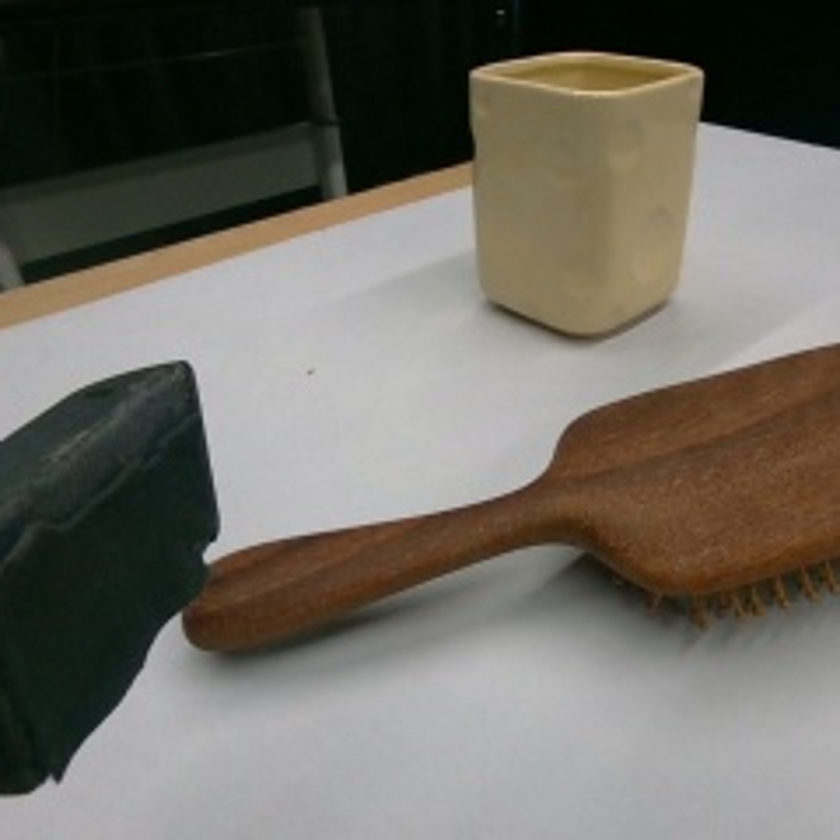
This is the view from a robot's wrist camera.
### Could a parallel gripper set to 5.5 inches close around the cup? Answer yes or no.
Yes.

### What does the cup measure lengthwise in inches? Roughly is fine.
I'd put the cup at 5 inches.

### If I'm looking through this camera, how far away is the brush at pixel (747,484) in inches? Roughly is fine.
Estimated at 8 inches.

